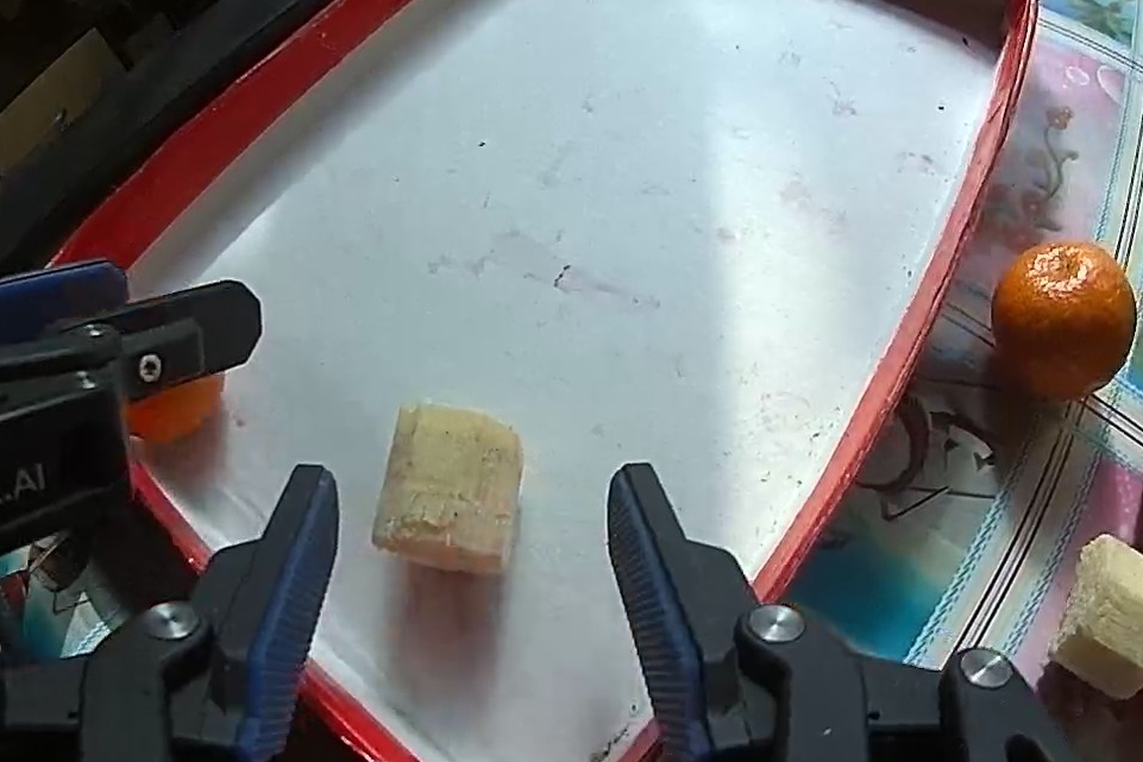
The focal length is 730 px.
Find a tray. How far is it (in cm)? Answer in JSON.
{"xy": [969, 183], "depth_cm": 13.8}
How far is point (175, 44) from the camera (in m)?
0.300
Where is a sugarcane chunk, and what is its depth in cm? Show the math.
Location: (447, 489)
Opposite edges: (436, 568), (469, 409)
Size in pixels = √((469 - 436)² + (568 - 409)²) = 162 px
True size ≈ 3.0 cm
Distance from the camera = focal length × true size / size in pixels = 730 × 3.0 / 162 = 13.5 cm
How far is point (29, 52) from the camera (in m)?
1.405
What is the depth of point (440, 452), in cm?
13.0
